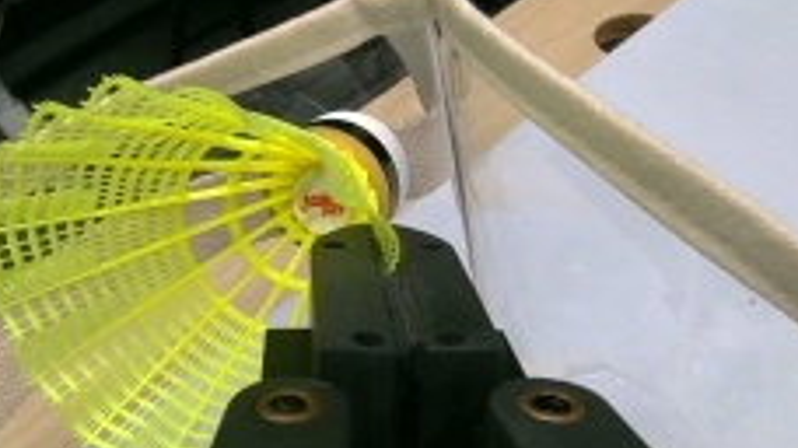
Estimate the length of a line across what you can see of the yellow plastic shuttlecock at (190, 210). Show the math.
True span ≈ 7.0 cm
Edge pixels: (35, 375), (278, 119)
Apparent span = sqrt((278 - 35)^2 + (375 - 119)^2) = 353 px
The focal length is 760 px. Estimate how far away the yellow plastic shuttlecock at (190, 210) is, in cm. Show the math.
Depth = focal length * true span / apparent span = 760 * 7.0 / 353 = 15.1 cm
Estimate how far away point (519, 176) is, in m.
0.39
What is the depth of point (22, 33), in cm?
175.2
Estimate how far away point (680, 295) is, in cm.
33.2
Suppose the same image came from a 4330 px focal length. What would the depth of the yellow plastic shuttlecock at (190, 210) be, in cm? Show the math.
Depth = focal length * true span / apparent span = 4330 * 7.0 / 353 = 85.9 cm
